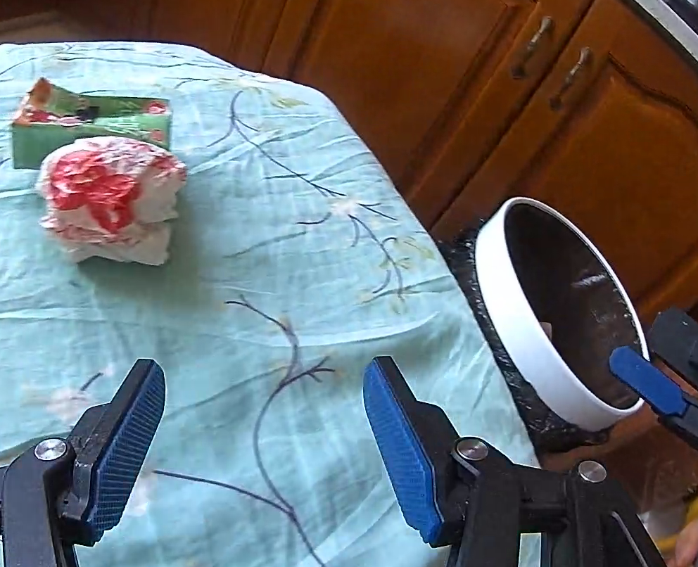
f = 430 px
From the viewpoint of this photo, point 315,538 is 6.1 inches away.
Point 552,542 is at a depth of 2.8 inches.
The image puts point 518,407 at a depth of 10.2 inches.
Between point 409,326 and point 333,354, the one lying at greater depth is point 409,326.
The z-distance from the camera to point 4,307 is 5.7 inches.
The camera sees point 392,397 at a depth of 4.1 inches.
